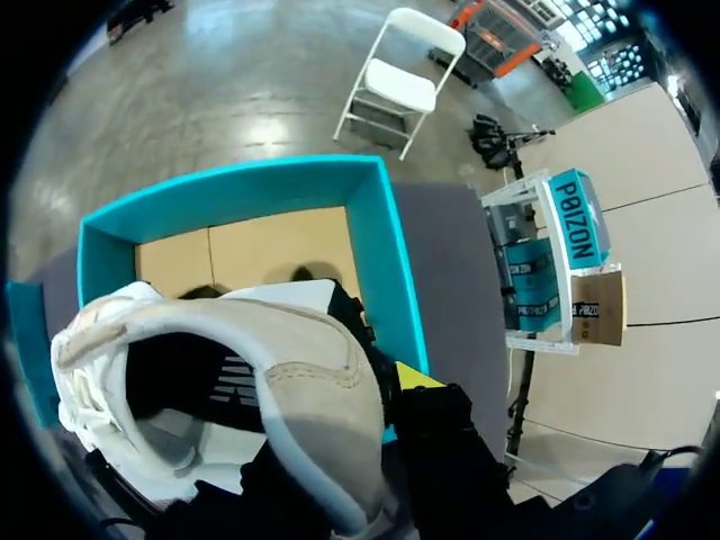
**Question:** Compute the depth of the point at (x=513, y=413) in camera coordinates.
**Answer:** Roughly 155.7 cm from the viewpoint.

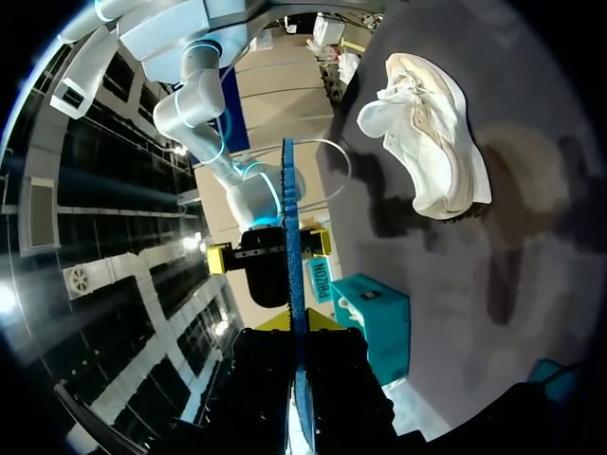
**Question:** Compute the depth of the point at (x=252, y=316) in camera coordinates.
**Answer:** Roughly 257.5 cm from the viewpoint.

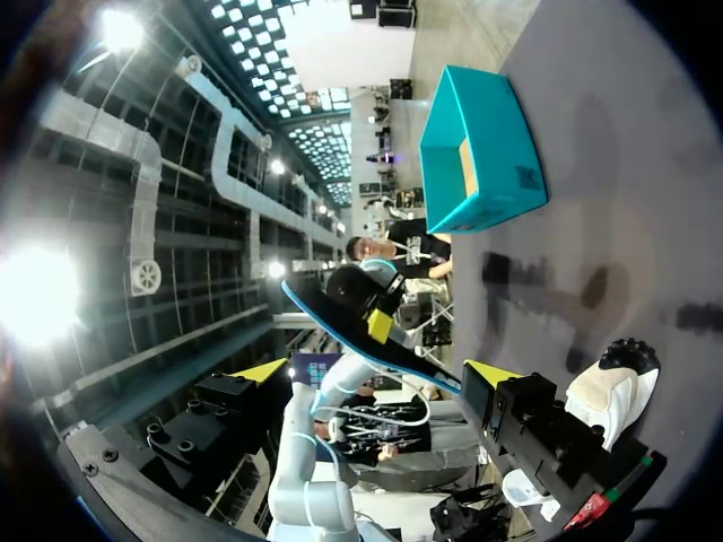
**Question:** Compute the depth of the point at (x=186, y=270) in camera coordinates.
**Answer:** Roughly 390.2 cm from the viewpoint.

